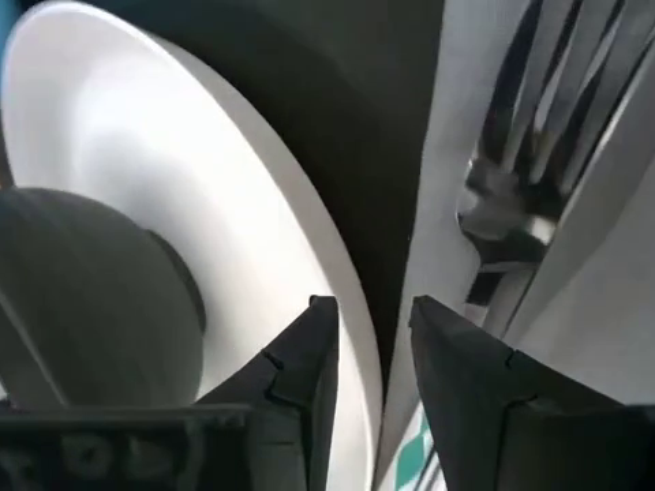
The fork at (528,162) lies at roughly 0.095 meters from the camera.
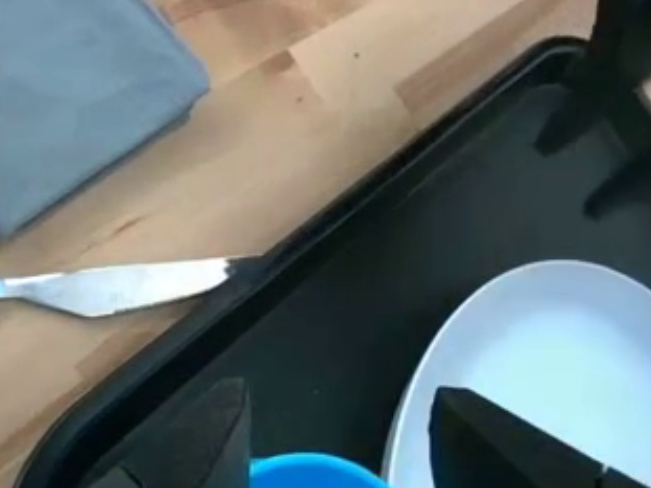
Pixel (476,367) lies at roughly 0.334 meters from the camera.
